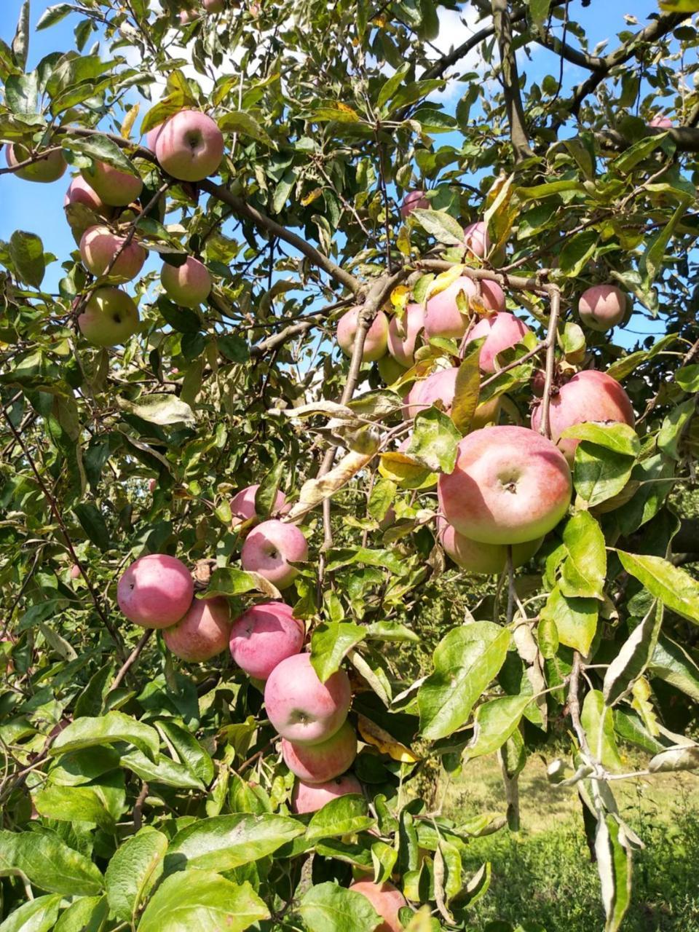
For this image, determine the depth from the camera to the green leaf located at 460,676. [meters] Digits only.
0.570

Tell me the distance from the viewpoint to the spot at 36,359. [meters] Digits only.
0.801

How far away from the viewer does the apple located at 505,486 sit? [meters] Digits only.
0.595

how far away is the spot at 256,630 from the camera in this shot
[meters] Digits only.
0.752

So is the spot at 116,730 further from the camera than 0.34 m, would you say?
Yes

